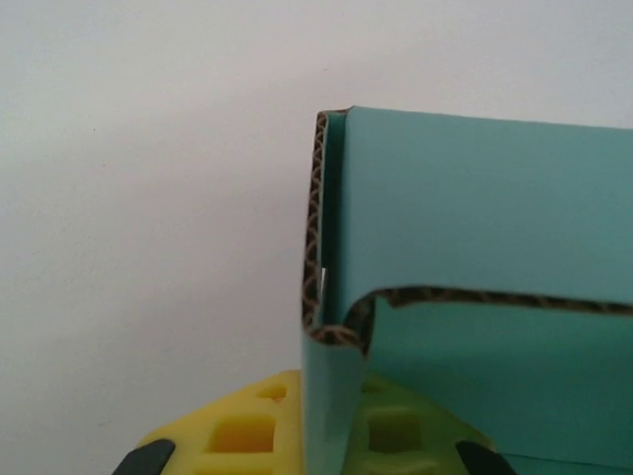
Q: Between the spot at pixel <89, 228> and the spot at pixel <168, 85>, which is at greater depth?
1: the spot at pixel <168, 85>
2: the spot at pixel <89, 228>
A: 1: the spot at pixel <168, 85>
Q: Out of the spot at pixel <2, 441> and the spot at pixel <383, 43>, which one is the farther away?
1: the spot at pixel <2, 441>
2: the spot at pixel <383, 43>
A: 2: the spot at pixel <383, 43>
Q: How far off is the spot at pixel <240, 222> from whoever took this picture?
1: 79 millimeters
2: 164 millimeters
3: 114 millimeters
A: 2: 164 millimeters
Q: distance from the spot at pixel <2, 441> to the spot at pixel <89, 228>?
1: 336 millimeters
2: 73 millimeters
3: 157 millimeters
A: 2: 73 millimeters
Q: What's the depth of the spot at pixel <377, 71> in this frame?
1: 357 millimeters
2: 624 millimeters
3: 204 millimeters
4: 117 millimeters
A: 3: 204 millimeters
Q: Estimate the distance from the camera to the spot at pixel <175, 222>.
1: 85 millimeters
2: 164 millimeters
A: 2: 164 millimeters
